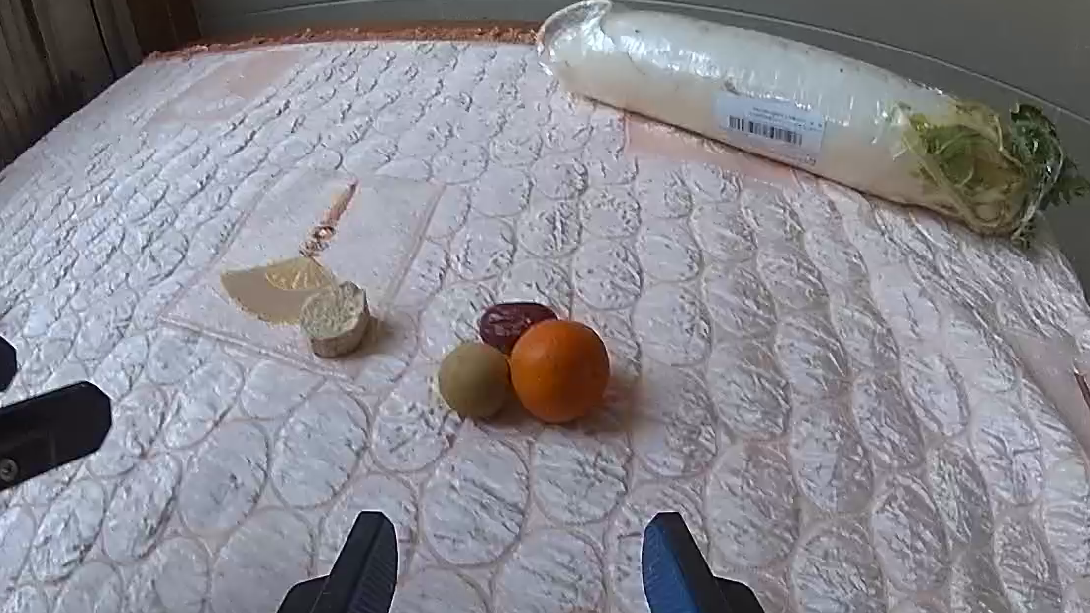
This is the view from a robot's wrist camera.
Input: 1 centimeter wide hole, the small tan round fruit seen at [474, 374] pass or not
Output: No
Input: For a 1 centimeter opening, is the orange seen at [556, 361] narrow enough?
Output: No
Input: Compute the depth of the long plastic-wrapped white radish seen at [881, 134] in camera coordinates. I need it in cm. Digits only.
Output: 24.8
